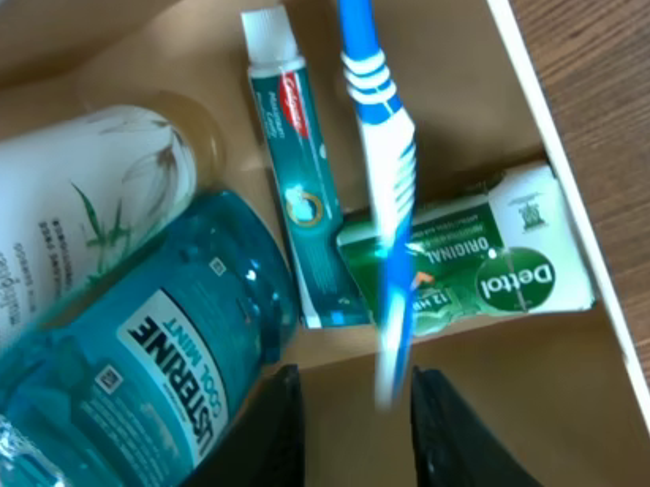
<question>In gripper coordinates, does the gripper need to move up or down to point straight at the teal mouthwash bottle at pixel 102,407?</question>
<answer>down</answer>
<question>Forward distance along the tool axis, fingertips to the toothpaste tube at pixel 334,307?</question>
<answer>roughly 11.4 centimetres</answer>
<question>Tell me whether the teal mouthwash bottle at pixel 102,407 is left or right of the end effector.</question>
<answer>left</answer>
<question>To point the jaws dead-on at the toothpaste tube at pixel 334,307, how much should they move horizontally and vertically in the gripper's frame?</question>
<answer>1.6 centimetres to the left; 6.5 centimetres down</answer>
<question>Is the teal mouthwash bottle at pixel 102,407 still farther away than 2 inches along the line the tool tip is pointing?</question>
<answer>no</answer>
